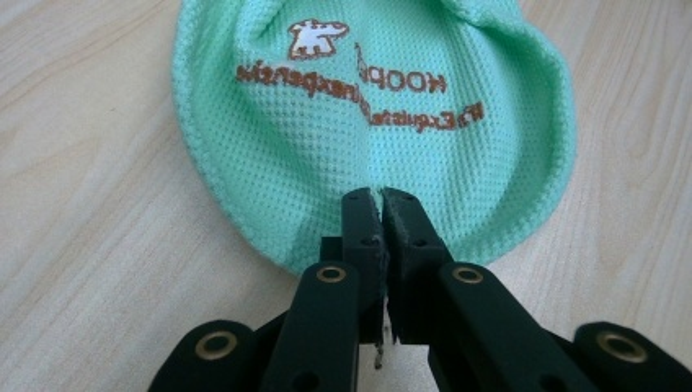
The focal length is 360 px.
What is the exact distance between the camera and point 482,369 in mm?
52

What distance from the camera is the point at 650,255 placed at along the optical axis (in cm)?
12.8

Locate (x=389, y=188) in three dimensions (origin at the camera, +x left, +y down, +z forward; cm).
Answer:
(-1.2, -0.2, 9.8)

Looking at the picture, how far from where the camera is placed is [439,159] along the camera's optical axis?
108 millimetres

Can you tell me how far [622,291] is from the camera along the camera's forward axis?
12.2 cm

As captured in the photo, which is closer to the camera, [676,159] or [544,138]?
[544,138]

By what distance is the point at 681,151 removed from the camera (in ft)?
0.482

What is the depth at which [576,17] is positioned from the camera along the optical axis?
166 mm

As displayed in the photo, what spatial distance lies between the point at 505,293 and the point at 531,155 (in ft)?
0.217

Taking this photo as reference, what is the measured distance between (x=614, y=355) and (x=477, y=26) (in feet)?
0.375

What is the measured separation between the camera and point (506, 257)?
0.109 m

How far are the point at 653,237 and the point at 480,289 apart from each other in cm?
11.2

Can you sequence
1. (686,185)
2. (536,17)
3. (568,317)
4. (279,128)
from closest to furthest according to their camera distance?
1. (279,128)
2. (568,317)
3. (686,185)
4. (536,17)

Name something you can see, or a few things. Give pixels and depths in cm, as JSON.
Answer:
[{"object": "green knit", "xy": [368, 90], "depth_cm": 11.2}]

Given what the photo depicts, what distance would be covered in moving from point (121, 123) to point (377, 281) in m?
0.100

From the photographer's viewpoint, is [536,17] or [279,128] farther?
[536,17]

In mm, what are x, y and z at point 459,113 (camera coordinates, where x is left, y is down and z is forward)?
(-37, -27, 115)

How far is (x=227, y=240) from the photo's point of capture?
0.343 feet
